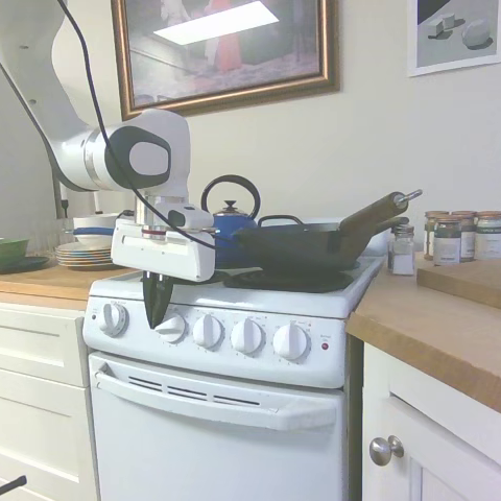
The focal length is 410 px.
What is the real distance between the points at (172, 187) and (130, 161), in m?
0.100
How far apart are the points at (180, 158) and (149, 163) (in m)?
0.073
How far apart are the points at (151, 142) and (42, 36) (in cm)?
17.4
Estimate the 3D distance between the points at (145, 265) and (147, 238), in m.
0.045
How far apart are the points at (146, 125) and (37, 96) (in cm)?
14.8
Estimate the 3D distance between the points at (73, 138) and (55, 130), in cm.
2.9
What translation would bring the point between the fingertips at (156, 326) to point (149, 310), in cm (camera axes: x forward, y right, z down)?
-1.0, -0.9, -2.8
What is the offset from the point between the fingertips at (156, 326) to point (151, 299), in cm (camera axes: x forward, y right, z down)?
-1.5, -0.5, -4.8
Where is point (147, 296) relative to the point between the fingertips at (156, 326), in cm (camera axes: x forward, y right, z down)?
-1.0, -1.2, -5.1
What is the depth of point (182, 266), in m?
0.635
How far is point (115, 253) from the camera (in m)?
0.716
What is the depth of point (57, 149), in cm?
59.9
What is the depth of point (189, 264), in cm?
62.7
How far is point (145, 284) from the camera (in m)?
0.691
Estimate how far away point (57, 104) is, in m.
0.583
